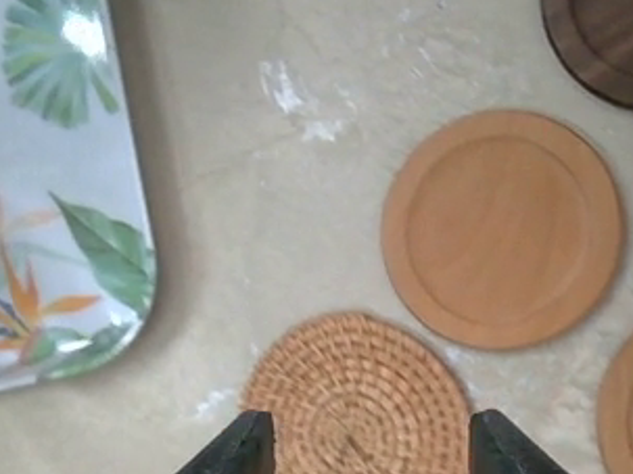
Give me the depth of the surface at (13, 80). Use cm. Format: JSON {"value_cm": 38.5}
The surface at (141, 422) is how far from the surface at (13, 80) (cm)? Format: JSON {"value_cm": 16.3}
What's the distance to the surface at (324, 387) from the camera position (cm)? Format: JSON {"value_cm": 32.7}
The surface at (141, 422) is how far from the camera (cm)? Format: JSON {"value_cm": 36.0}
